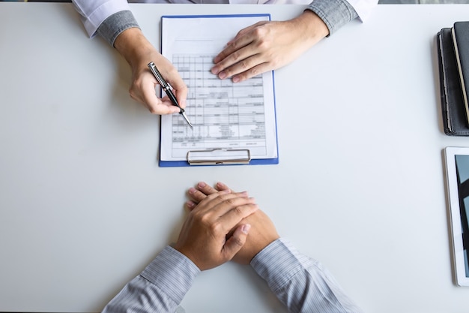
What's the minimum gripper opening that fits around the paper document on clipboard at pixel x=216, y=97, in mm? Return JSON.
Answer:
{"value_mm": 225}
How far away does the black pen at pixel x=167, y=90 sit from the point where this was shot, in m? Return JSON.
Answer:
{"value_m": 0.821}
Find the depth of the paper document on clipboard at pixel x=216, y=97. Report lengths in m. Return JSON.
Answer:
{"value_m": 0.860}
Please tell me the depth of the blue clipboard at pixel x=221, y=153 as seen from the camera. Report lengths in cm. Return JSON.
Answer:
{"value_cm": 83.4}
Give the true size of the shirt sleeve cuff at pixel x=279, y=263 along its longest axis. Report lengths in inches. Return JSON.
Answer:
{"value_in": 4.3}
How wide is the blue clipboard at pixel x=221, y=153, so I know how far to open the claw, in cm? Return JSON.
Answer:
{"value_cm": 21.4}
